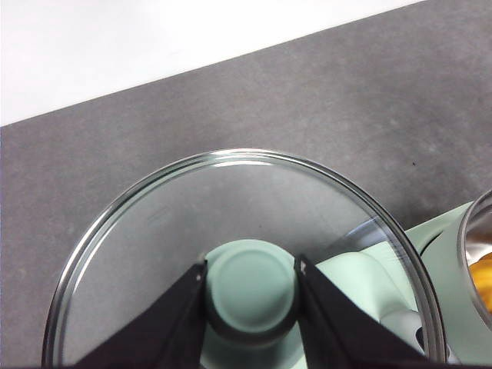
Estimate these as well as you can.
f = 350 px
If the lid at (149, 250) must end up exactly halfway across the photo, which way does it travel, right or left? Right.
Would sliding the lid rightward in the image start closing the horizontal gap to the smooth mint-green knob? Yes.
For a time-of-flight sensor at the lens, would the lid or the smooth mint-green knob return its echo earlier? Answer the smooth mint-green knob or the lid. The smooth mint-green knob.
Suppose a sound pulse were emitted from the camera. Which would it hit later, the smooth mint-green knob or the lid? The lid.
